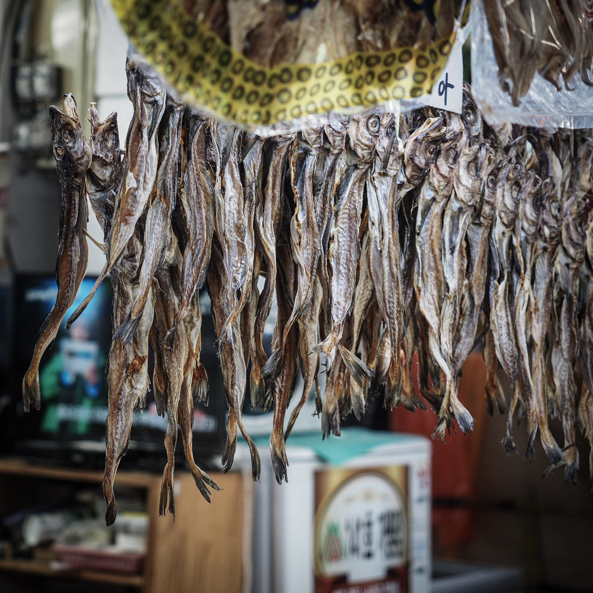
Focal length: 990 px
How far is the green cloth from where the picture was taken (m)? Tell me briefly.

2.81 meters or so.

Sanity check: how long is the red container really (m)? Tell me briefly.

0.25 meters end to end.

I'd like the real length of the television screen, please. (Unit: m) Answer in a sentence.

My estimate is 0.70 meters.

Could you work out the distance between the red container near (99, 559) and the green cloth near (341, 444) (m)? Tell me briefly.

About 0.73 meters apart.

